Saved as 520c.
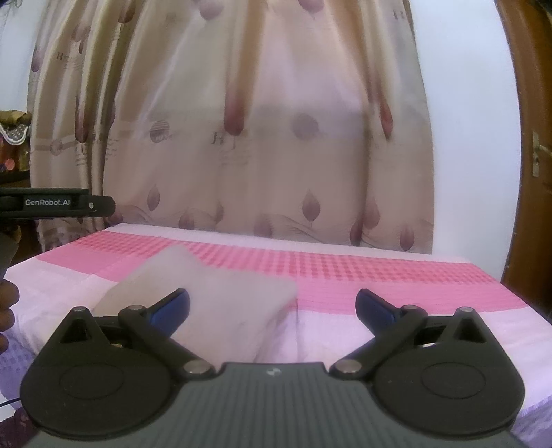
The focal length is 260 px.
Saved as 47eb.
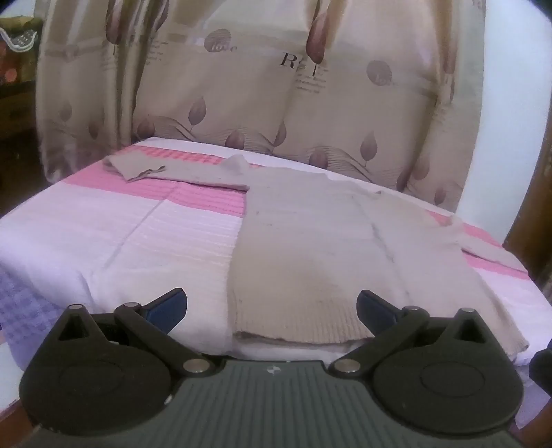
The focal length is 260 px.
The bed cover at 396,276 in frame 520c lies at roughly 537 mm from the camera.
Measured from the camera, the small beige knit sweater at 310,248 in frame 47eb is 315 mm away.
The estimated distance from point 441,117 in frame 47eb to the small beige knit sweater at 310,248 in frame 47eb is 600 mm.
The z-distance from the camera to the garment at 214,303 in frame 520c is 371 mm.
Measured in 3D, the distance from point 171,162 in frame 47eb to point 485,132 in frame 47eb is 945 mm.
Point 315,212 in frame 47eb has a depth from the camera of 418 mm.
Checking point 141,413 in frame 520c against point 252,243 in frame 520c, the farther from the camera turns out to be point 252,243 in frame 520c.
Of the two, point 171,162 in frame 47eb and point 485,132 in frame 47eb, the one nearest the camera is point 171,162 in frame 47eb.
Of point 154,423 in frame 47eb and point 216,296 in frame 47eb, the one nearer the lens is point 154,423 in frame 47eb.
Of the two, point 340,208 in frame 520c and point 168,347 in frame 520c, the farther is point 340,208 in frame 520c.
